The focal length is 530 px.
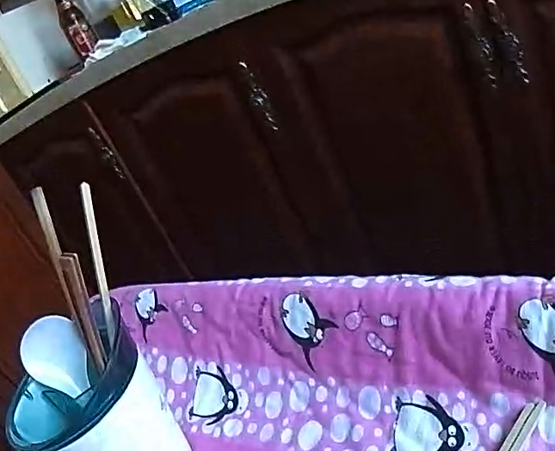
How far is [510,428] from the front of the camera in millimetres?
296

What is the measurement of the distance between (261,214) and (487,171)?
0.471 metres

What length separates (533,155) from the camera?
822 mm

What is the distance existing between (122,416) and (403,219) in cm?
77.8

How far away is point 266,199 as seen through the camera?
1.094 metres

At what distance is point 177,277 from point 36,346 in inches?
37.51

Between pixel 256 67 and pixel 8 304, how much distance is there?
0.863 m

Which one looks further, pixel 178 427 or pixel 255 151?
pixel 255 151

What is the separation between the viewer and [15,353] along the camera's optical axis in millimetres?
1238

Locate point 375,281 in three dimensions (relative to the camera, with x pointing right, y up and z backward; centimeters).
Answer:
(7.4, -4.1, -39.9)

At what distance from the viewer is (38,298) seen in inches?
52.59

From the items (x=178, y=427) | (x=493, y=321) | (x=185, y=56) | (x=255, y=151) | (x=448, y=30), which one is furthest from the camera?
(x=255, y=151)

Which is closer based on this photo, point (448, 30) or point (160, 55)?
point (448, 30)

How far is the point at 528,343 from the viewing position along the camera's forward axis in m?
0.307

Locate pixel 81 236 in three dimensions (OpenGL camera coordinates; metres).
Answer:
(-0.521, -0.008, -1.362)

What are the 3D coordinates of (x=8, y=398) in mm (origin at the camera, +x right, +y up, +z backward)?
(-700, -402, -1189)

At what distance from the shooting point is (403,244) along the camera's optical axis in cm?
103.5

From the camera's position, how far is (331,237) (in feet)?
3.588

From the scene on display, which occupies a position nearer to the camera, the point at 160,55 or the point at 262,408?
the point at 262,408

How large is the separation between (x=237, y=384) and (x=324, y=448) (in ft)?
0.363

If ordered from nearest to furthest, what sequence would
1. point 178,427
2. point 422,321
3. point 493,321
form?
point 493,321, point 422,321, point 178,427

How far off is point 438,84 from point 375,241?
1.180 ft

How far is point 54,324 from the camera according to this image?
15.16 inches
